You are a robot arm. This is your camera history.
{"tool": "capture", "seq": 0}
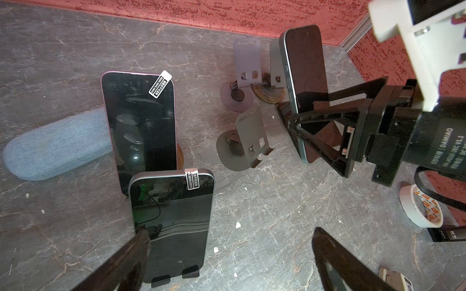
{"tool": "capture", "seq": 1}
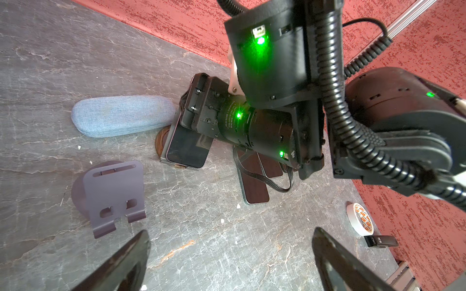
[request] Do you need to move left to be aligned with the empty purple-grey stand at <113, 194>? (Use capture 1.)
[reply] yes
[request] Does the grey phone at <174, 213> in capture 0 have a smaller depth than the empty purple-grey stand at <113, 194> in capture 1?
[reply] yes
